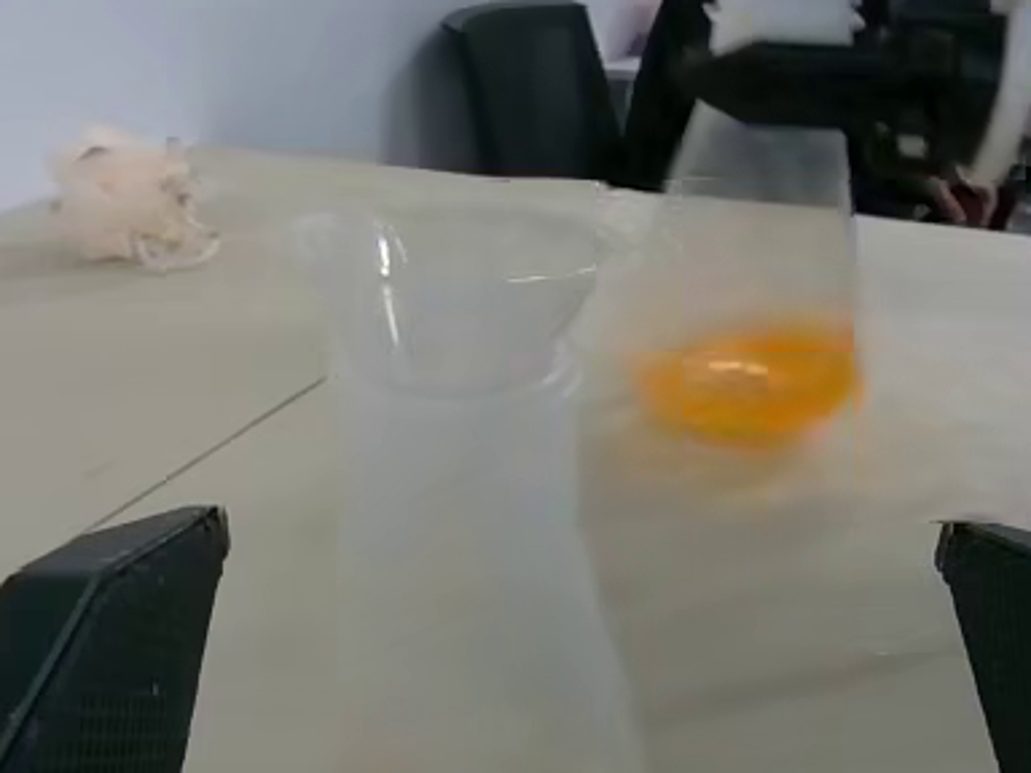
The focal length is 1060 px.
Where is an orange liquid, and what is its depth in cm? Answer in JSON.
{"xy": [753, 387], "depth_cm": 39.3}
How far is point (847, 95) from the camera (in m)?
0.30
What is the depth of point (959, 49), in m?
0.29
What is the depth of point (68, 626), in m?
0.07
